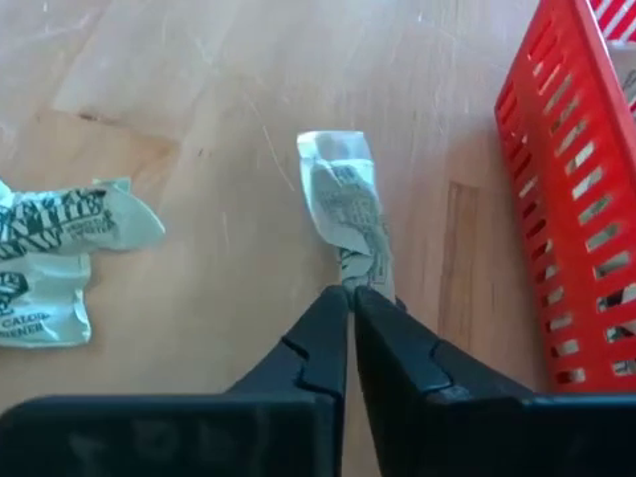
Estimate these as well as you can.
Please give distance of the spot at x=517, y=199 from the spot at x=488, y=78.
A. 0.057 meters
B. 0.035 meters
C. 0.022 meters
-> A
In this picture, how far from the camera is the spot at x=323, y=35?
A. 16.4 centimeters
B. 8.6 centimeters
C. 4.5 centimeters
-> A
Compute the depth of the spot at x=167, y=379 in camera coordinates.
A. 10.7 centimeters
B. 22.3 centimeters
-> A
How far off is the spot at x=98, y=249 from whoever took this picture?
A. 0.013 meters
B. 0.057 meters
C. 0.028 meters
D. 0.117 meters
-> D
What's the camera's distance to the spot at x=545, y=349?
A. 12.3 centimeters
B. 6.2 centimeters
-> A
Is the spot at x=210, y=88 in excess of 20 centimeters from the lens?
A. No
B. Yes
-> A
